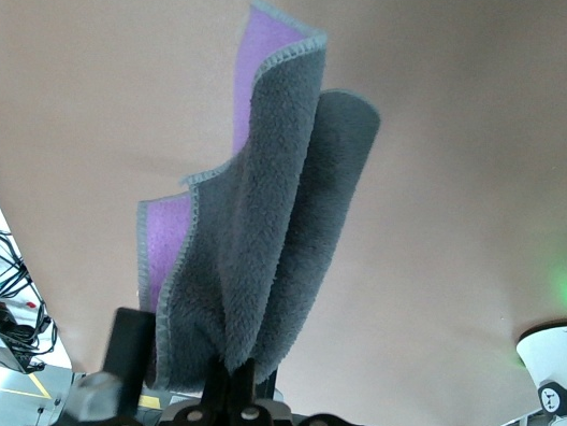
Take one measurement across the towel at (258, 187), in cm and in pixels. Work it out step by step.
Actual span ≈ 13.3 cm
Opposite edges: (161, 387), (325, 52)
Span in pixels = √((325 - 161)² + (387 - 52)²) = 373 px
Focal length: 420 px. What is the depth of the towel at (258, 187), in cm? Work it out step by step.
Distance from the camera = focal length × actual span / span in pixels = 420 × 13.3 / 373 = 15.0 cm
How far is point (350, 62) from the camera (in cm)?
41.2
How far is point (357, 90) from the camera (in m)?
0.43
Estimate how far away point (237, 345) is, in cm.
14.8
